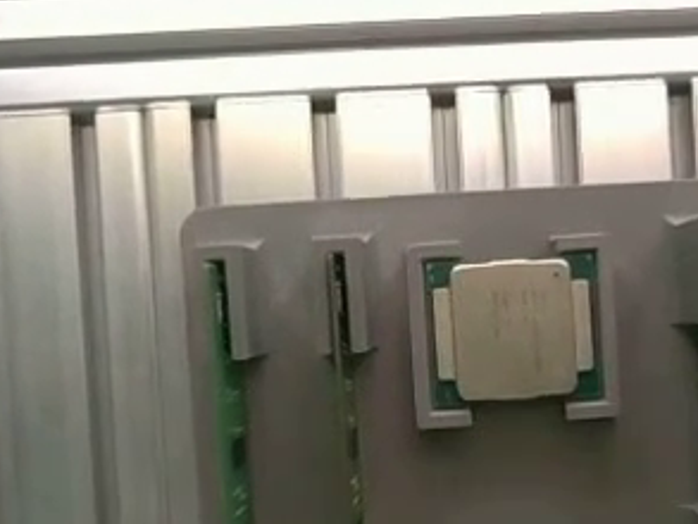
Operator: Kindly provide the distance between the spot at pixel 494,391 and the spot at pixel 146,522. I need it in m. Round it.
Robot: The estimated distance from the spot at pixel 146,522 to the spot at pixel 494,391 is 0.13 m.
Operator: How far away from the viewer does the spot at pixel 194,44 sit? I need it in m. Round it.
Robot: In camera coordinates, the spot at pixel 194,44 has a depth of 0.33 m.
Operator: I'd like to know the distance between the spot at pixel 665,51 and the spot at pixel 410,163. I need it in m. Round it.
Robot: Measured point to point, the spot at pixel 665,51 and the spot at pixel 410,163 are 0.09 m apart.
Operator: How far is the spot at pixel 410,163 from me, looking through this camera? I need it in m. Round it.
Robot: From the lens, the spot at pixel 410,163 is about 0.32 m away.
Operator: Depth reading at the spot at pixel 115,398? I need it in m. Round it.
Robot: The estimated depth of the spot at pixel 115,398 from the camera is 0.32 m.
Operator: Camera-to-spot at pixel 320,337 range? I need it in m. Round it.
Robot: From the viewpoint of this photo, the spot at pixel 320,337 is 0.29 m away.
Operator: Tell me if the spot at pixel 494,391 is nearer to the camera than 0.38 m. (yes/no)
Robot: yes
